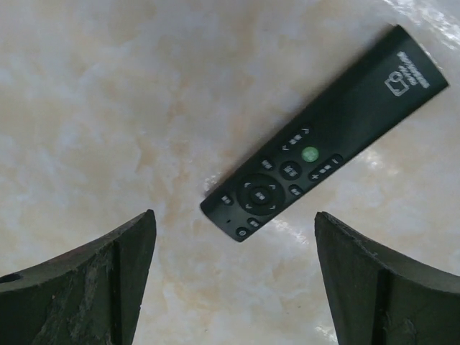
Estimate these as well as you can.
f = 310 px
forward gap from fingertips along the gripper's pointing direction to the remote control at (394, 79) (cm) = 5
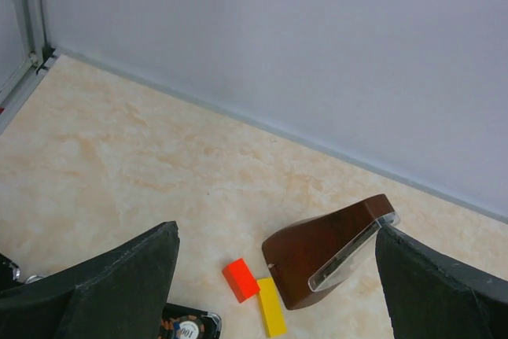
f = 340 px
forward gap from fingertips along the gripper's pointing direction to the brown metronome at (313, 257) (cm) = 13
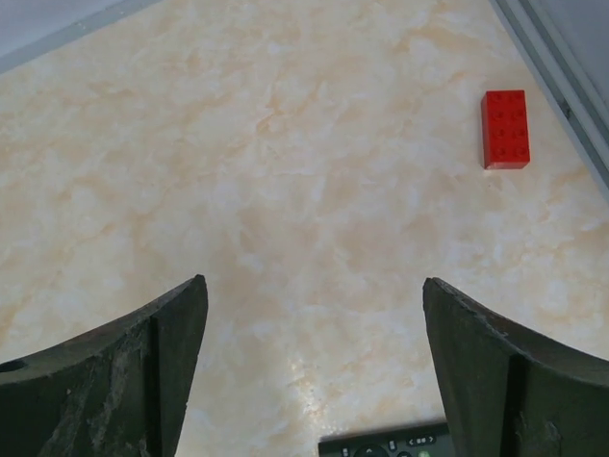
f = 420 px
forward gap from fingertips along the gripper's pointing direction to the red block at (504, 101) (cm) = 23
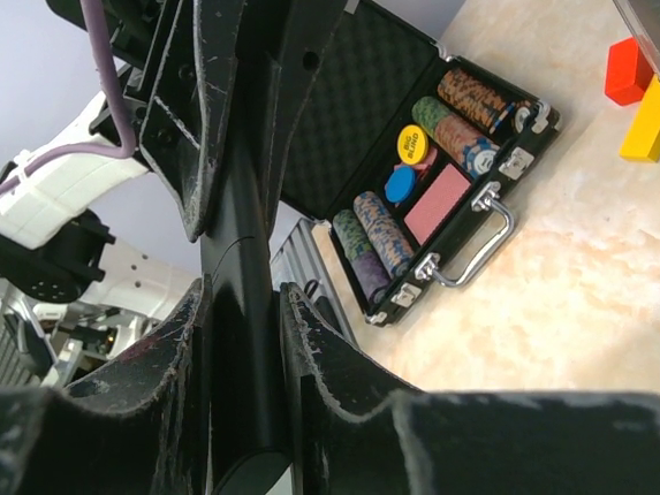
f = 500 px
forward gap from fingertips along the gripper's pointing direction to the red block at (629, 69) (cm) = 28
